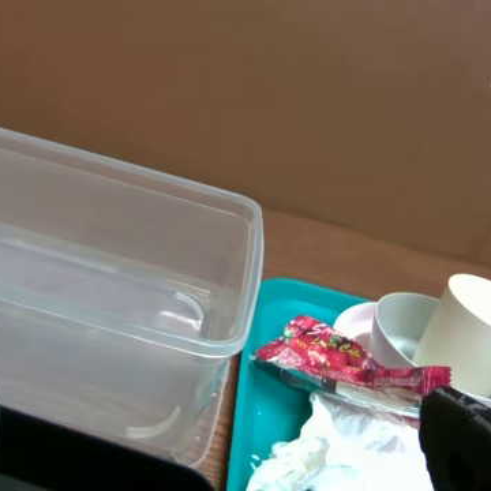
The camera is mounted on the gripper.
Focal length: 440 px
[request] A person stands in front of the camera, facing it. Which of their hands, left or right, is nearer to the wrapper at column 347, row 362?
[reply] left
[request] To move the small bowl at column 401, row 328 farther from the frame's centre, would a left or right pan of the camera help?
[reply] left
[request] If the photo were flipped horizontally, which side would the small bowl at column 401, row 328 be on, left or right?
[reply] left
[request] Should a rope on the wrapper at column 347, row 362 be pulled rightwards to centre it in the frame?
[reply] no
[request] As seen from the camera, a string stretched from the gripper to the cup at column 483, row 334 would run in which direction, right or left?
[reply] right
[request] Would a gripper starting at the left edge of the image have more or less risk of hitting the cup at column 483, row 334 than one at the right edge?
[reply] less
